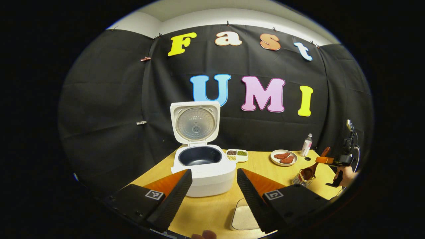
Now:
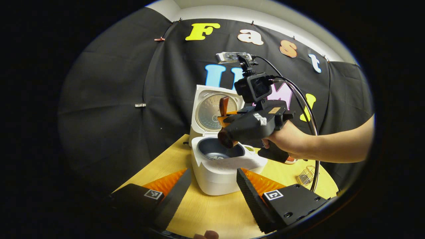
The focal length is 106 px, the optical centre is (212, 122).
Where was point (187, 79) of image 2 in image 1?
[177, 94]
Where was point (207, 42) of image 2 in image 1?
[187, 54]
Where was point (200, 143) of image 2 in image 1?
[182, 153]
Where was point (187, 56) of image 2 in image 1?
[173, 71]
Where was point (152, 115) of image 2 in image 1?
[153, 130]
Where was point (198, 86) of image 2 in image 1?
[171, 104]
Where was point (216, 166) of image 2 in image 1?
hidden
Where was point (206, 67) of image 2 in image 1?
[191, 79]
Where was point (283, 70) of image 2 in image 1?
[269, 65]
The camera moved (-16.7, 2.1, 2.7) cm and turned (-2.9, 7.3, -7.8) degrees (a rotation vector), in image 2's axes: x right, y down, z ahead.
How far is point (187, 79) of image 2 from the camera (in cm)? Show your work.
In image 1: (177, 94)
Lens distortion: too large to triangulate
Depth by eye ~ 74.0 cm
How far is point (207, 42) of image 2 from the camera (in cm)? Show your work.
In image 1: (187, 54)
Lens distortion: too large to triangulate
Depth by eye ~ 63.5 cm
